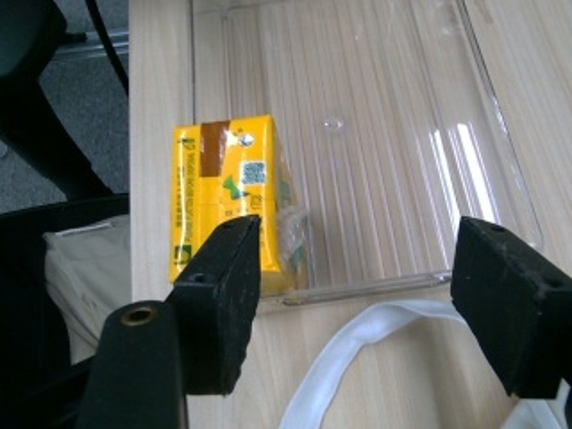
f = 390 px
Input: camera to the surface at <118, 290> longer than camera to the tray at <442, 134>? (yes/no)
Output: Yes
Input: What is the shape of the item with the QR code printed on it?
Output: It is shaped like a rectangular box.
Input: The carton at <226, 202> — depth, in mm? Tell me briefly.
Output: 143 mm from the camera.
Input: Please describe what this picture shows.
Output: A yellow carton with a brown strip rests at the edge of a clear tray on a light wooden surface, with two black gripper fingers in the foreground and a white strap below.
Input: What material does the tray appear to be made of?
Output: Clear plastic
